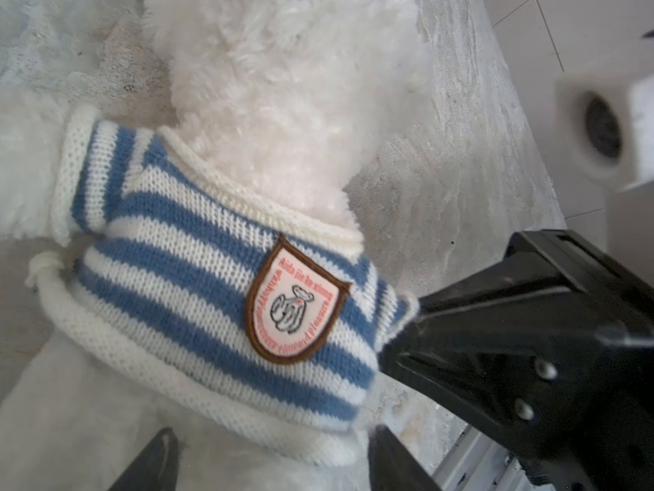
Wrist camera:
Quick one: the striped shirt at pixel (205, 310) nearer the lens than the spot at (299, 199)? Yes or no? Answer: yes
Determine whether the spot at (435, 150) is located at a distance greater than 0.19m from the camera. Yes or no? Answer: yes
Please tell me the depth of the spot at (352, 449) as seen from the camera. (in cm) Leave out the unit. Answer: 11.7
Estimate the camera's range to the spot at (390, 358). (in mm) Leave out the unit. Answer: 143
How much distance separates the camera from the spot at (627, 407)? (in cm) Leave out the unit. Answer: 12.5
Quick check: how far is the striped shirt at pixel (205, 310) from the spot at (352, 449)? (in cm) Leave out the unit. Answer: 7.1
